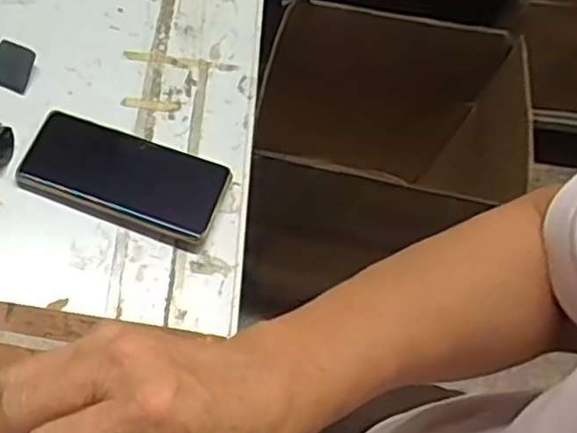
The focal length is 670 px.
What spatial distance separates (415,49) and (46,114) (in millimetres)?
812

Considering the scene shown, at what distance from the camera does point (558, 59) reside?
1322 millimetres

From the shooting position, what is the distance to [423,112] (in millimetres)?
1383

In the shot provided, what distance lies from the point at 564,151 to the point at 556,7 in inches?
16.33

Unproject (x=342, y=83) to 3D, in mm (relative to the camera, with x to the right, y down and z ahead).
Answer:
(84, -244, 1321)

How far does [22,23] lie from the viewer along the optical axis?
58.7 centimetres

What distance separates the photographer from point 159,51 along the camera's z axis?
2.005 ft

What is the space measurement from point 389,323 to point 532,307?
8.1cm

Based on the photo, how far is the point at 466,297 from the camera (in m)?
0.335

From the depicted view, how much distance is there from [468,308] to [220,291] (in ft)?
0.712

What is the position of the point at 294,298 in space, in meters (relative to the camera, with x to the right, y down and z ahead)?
(0.001, 0.152, 1.298)

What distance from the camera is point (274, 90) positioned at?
4.449ft

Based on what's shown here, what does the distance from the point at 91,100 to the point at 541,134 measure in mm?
1153

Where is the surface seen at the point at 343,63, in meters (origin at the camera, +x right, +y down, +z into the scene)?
(0.082, -0.269, 1.266)

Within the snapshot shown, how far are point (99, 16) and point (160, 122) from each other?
134 mm

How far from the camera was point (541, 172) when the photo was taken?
1.616 m

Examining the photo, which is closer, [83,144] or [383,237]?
[83,144]

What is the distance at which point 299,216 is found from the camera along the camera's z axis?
1071mm

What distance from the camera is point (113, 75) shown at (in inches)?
23.08
